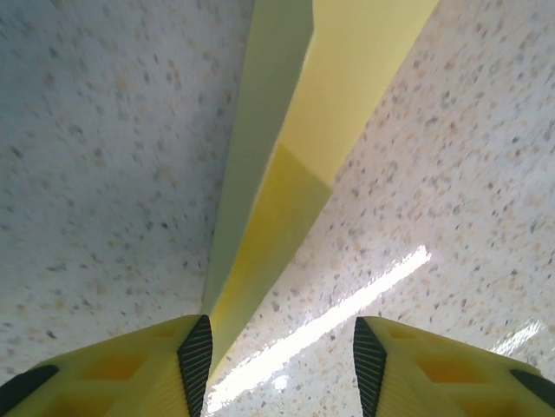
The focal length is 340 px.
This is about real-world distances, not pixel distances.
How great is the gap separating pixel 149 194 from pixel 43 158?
0.127ft

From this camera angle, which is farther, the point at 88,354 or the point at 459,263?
the point at 459,263

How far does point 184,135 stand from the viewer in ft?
0.408

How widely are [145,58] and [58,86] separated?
3.2 cm

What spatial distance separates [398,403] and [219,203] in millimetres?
86

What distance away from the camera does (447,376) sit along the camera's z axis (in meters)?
0.069

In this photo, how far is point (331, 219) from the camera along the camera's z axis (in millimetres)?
134

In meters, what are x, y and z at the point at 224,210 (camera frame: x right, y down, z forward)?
(-0.019, 0.001, 0.122)

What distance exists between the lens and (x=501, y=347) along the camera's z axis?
5.89 inches

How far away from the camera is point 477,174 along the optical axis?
139mm

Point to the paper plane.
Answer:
(286,174)

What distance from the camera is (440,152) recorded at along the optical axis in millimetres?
136

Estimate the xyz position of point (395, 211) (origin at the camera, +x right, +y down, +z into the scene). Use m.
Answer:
(0.048, 0.001, 0.137)

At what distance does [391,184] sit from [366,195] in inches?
0.45

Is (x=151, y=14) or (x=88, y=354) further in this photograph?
(x=151, y=14)

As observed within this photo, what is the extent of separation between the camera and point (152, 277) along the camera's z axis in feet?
0.423

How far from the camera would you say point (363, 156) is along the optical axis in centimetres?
13.3

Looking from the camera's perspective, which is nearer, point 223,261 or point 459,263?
point 223,261
